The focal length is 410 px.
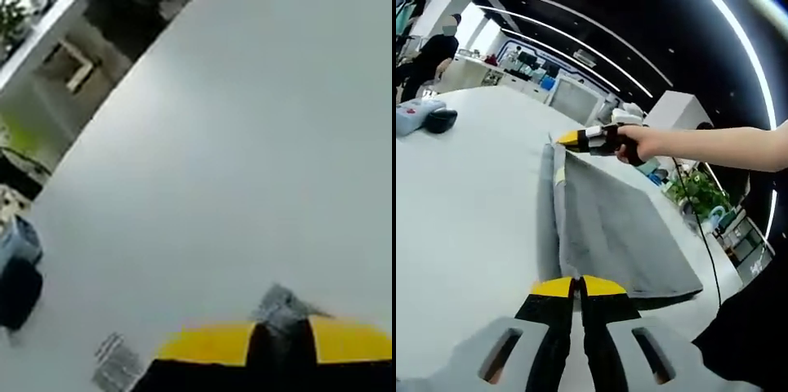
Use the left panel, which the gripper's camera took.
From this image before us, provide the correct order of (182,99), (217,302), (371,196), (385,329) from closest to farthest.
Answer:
(385,329) → (371,196) → (217,302) → (182,99)

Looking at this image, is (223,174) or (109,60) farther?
(109,60)

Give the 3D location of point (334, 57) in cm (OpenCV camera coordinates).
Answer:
(7.6, -7.7, 20.6)

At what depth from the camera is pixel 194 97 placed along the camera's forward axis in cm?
29.1

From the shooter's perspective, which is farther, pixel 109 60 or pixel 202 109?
pixel 109 60

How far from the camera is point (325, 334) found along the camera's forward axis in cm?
9.9

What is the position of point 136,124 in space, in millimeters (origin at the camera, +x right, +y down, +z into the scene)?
(-51, -58, 336)

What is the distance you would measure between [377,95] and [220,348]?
13.6 cm

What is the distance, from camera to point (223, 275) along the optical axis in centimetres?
18.3

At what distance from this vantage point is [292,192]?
179 millimetres

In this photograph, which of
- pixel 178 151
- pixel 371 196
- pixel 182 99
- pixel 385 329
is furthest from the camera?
pixel 182 99

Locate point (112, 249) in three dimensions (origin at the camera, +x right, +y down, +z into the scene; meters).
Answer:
(-0.054, 0.035, 0.259)

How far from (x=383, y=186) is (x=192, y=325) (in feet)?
0.34

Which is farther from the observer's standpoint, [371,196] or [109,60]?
[109,60]

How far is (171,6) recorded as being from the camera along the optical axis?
192.5cm

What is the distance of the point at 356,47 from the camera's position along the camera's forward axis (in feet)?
0.65

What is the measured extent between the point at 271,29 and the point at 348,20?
0.223 ft

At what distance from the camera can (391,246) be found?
132 millimetres

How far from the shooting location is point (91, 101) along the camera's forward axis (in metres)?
2.96

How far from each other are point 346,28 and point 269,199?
4.56 inches

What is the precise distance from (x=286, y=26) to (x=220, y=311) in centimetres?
19.5

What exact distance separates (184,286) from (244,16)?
23.0 cm

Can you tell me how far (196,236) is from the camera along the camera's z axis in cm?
21.0
